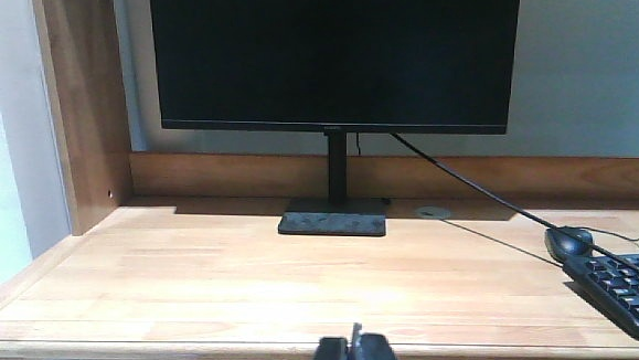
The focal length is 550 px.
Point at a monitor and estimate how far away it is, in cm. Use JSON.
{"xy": [332, 57], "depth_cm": 81.8}
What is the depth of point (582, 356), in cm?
56.9
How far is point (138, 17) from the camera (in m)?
0.980
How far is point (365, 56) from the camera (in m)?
0.817
